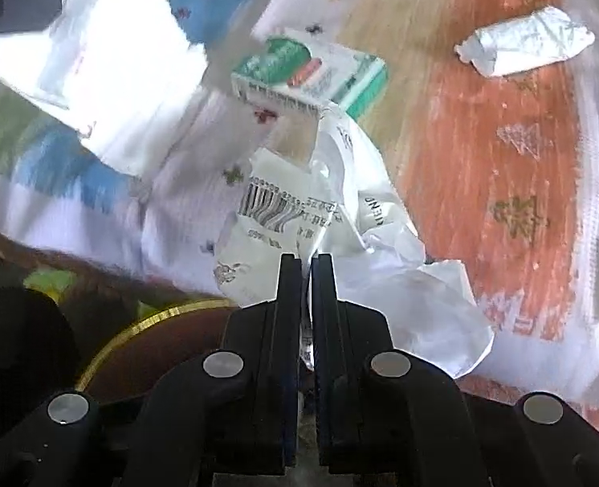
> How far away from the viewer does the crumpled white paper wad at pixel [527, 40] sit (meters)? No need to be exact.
I'd estimate 0.37 m.
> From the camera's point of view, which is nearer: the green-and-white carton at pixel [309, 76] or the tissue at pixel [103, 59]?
The tissue, it seems.
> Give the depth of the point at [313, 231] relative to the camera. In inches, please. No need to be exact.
That's 5 in.
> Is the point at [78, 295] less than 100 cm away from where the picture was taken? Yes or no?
yes
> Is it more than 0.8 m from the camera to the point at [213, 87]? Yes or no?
no
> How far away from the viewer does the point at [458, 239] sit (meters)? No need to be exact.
Depth: 0.30 m.
